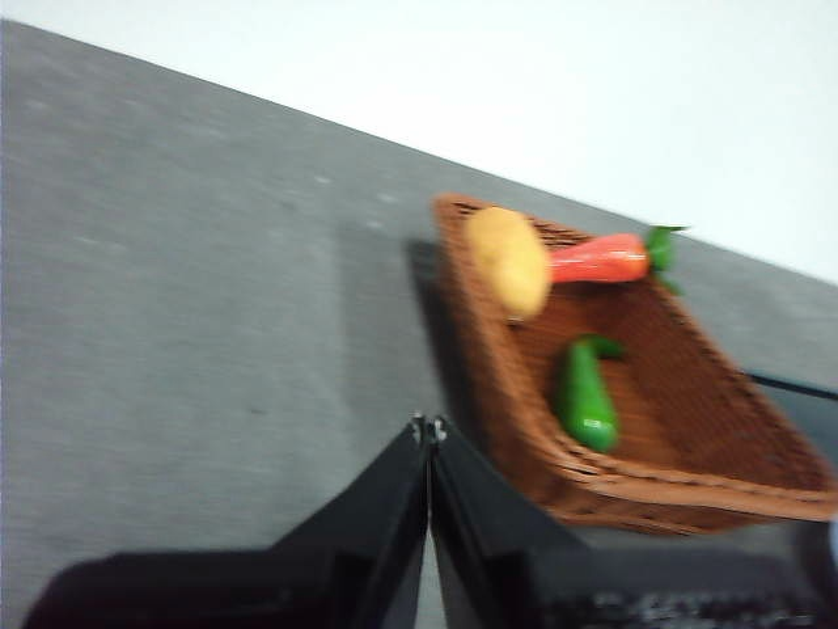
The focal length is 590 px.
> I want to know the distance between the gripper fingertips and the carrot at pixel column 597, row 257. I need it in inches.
Around 14.5 inches
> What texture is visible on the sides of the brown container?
The sides of the container have a woven, wicker-like texture.
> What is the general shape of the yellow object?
Rounded and elongated
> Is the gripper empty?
Yes, the gripper is not holding any object.
